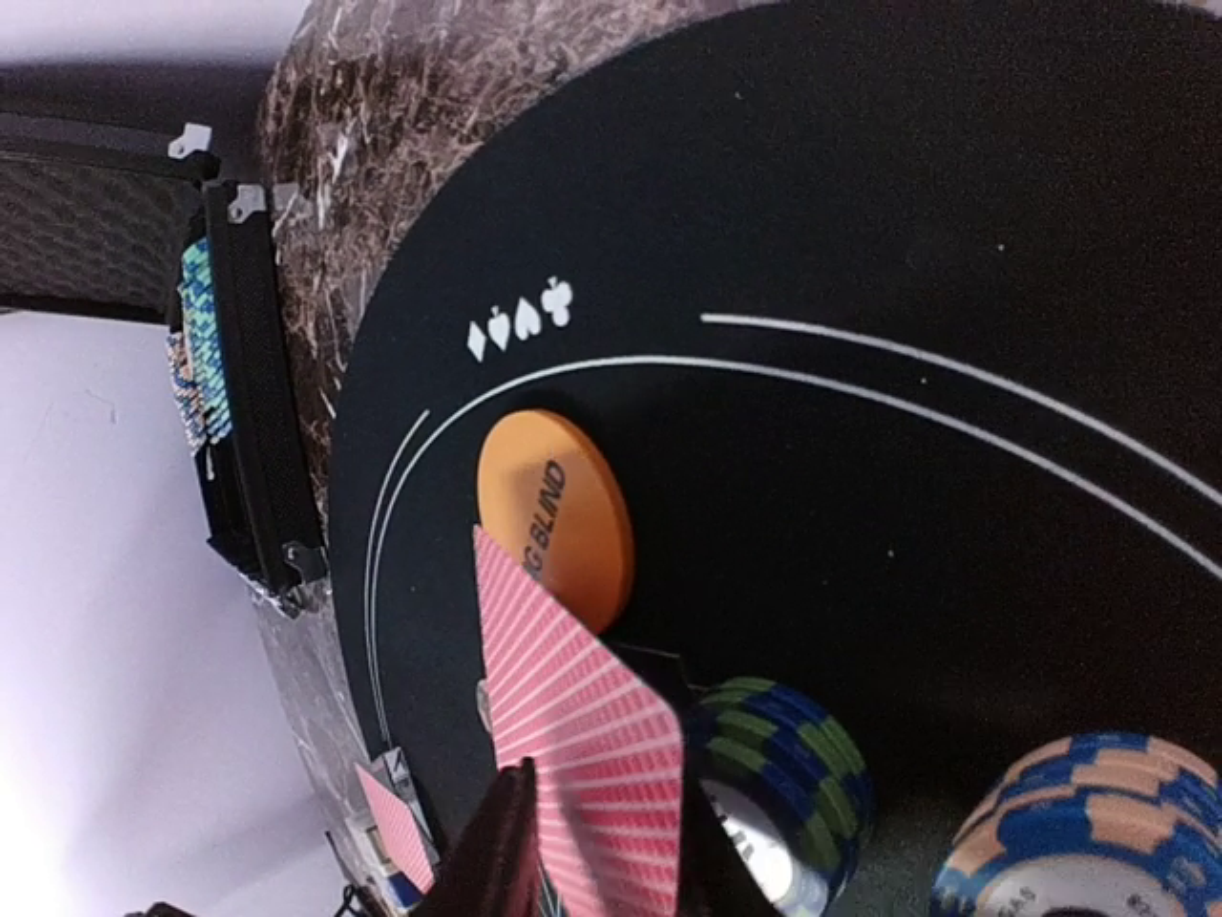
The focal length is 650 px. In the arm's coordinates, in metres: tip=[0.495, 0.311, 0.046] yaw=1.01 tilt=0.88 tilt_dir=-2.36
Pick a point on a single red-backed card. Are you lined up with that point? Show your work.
Single red-backed card: at (583, 734)
Spot straight below the gripper: (595, 791)
Gap right in the image ≈ 0.000 m
Gap up in the image ≈ 0.013 m
Image right, in the arm's axes = (cos(yaw), sin(yaw)) = (cos(1.01), sin(1.01)) = (0.532, 0.847)
Image up, in the arm's axes = (-sin(yaw), cos(yaw)) = (-0.847, 0.532)
Move = gap right * image right + gap up * image up = 0.000 * (0.532, 0.847) + 0.013 * (-0.847, 0.532) = (-0.011, 0.007) m
Target = tip + move = (0.495, 0.311) + (-0.011, 0.007) = (0.484, 0.318) m
Distance to move = sqrt((-0.011)^2 + 0.007^2) = 0.013 m
Lined up (within 0.02 m)? 0.013 < 0.02, so yes
